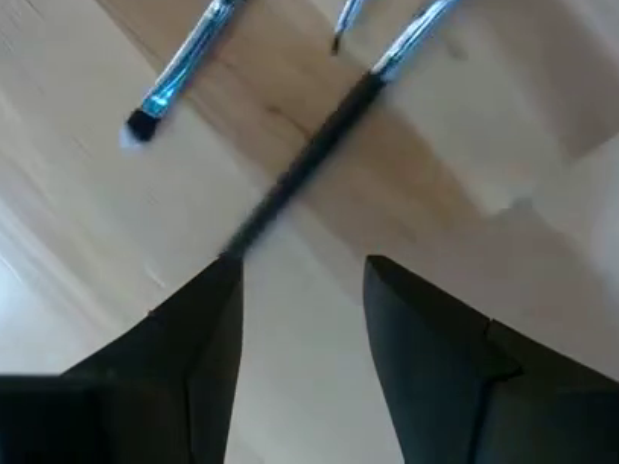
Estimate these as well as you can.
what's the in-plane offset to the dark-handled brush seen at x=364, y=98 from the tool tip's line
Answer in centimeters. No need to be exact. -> 1 cm to the right, 4 cm up
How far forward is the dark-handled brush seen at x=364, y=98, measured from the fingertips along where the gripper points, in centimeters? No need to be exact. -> about 3 cm
